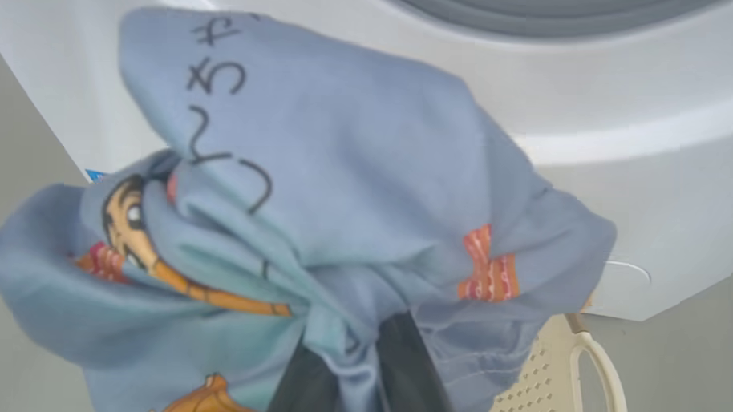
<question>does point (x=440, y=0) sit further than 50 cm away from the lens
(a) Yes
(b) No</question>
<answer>b</answer>
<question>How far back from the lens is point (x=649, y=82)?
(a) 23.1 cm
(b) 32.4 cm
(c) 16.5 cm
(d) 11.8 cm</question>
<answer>a</answer>
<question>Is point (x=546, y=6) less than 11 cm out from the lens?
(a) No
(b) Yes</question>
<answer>a</answer>
